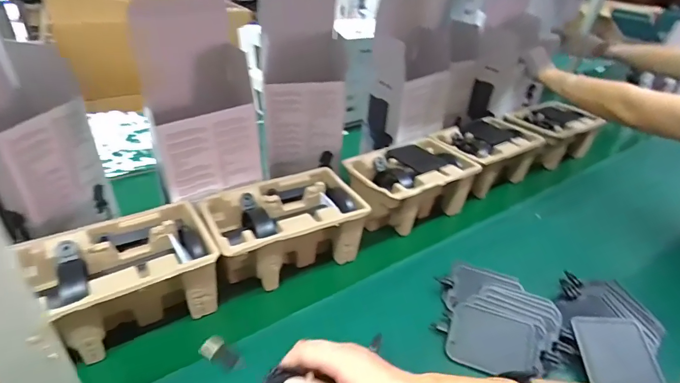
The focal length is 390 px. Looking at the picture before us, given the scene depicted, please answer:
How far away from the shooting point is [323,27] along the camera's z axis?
766mm

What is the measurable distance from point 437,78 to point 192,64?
1.529 feet

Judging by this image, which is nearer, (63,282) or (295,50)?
(63,282)

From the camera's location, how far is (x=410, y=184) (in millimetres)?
677

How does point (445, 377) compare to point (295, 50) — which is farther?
point (295, 50)

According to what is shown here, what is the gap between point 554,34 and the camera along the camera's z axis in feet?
3.941

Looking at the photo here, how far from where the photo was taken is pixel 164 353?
0.516m

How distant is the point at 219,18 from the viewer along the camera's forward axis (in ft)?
2.057

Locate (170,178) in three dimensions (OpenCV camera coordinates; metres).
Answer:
(-0.242, -0.019, 0.552)

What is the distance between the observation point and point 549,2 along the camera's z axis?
130.6cm

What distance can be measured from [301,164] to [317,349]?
46.2 centimetres

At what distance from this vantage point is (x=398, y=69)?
0.735m

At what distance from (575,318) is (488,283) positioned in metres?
0.112

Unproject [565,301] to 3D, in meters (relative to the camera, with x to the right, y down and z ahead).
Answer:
(0.315, 0.154, 0.541)

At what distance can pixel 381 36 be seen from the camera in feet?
2.465

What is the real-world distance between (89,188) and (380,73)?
1.824 ft

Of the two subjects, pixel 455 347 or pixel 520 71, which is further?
pixel 520 71

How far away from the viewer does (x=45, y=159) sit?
506 mm

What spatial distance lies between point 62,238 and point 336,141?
1.543ft

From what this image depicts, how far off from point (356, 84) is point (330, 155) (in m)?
0.365

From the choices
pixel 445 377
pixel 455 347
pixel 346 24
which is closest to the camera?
pixel 445 377

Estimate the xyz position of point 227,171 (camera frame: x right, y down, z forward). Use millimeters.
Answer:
(-178, -31, 610)

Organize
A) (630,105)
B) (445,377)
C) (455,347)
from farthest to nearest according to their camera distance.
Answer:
(630,105) > (455,347) > (445,377)
